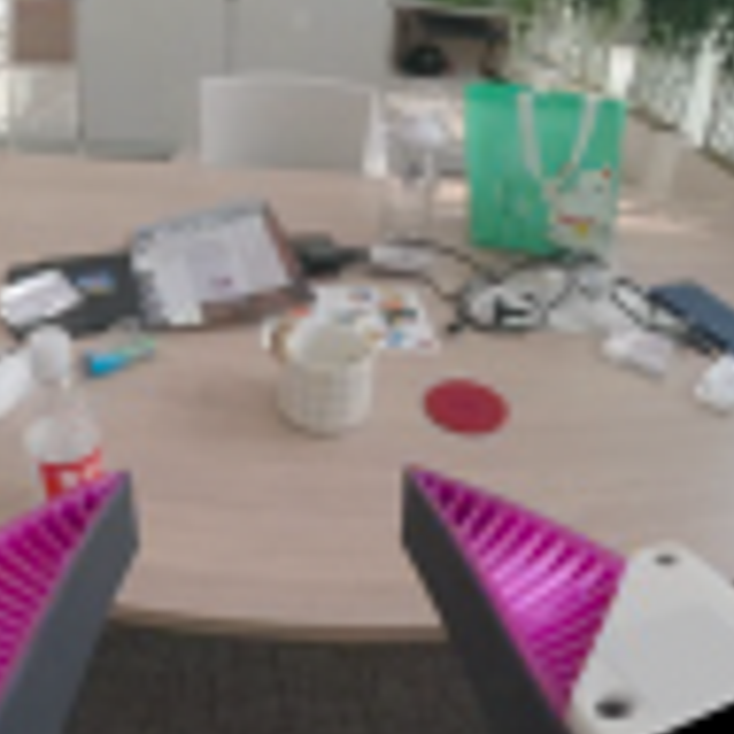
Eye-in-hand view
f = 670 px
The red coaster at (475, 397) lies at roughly 726 millimeters from the camera.
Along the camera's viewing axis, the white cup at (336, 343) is 677 millimeters out.
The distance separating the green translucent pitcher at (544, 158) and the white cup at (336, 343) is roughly 497 millimeters.
